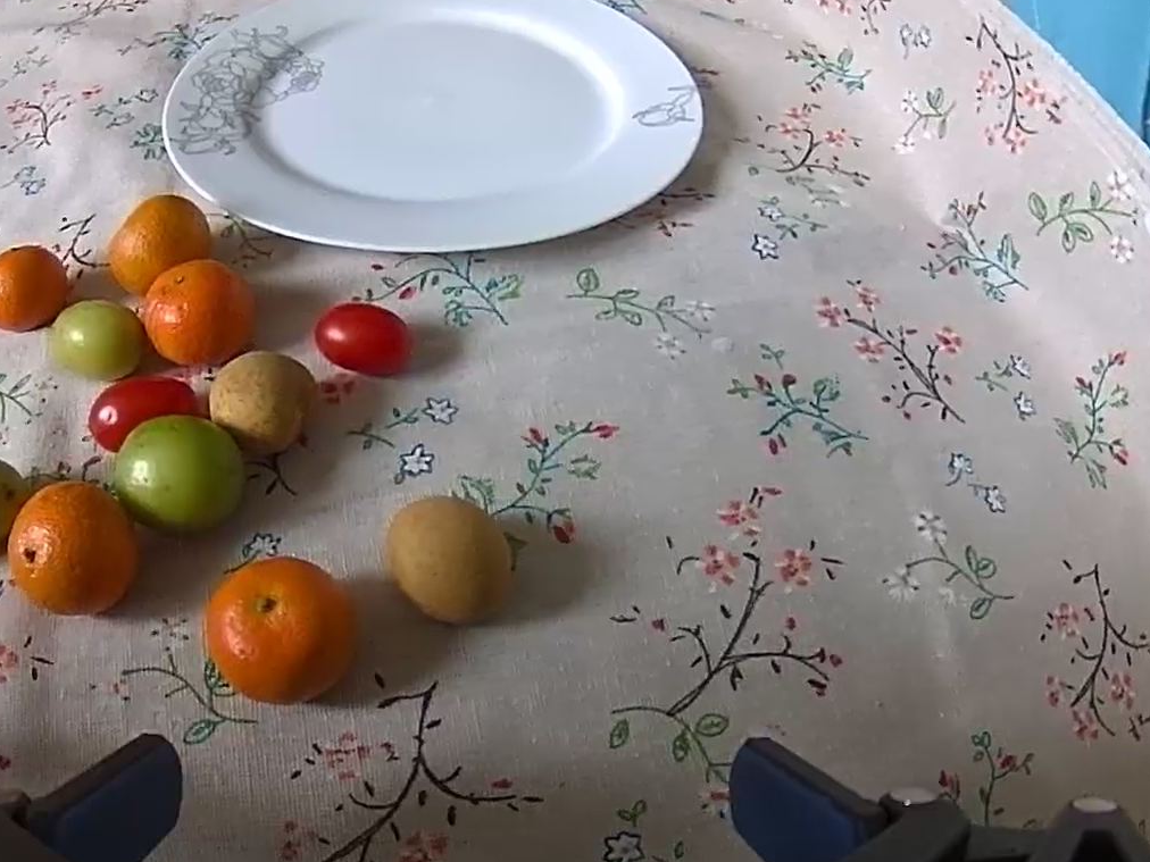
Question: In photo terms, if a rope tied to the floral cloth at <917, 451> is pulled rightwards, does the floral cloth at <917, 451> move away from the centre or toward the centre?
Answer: away from the centre

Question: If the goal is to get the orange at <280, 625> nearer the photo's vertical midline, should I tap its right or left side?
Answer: left

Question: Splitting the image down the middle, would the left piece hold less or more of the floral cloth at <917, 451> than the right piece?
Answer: less

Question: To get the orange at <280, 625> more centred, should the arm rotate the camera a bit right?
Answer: no

